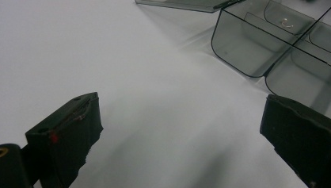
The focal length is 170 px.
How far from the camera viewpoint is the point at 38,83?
0.135m

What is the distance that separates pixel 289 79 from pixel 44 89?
205 mm

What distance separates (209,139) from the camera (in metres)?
0.120

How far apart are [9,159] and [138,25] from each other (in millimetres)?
179

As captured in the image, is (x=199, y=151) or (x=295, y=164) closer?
(x=295, y=164)

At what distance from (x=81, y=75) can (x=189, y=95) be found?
0.092 meters

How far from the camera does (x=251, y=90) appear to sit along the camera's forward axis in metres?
0.153

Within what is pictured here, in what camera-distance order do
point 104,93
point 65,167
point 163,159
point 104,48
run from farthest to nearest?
1. point 104,48
2. point 104,93
3. point 163,159
4. point 65,167

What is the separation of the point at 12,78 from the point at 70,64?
0.142 feet

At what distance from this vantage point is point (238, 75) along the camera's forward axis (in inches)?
6.41

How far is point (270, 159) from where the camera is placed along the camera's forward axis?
4.54 inches

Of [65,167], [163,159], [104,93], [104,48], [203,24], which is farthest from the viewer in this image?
[203,24]

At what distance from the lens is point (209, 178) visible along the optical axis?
0.343 ft

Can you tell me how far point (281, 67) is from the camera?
0.480ft

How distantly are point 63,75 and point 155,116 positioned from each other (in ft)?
0.284

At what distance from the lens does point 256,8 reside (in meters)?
0.230

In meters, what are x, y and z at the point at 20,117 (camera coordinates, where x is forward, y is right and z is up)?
(0.116, -0.100, -0.016)

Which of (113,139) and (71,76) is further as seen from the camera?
(71,76)

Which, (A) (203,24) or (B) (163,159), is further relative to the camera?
(A) (203,24)

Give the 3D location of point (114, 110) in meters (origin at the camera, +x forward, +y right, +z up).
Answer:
(0.127, -0.038, -0.012)

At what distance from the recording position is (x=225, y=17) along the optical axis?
0.483ft

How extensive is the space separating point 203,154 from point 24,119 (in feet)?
0.405

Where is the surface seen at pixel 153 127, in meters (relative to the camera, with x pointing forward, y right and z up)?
(0.122, -0.008, -0.024)
